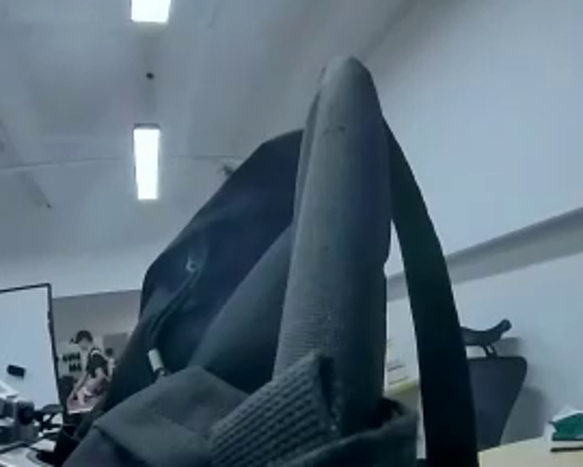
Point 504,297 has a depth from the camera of 1.4 m.
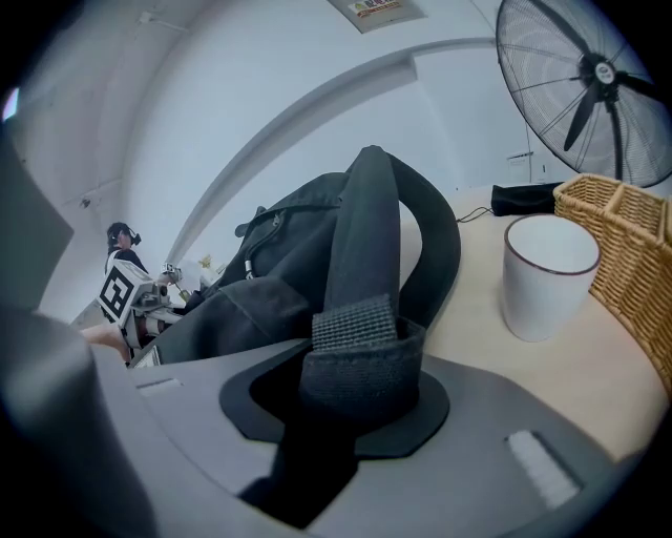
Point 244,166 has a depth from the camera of 1.0 m.
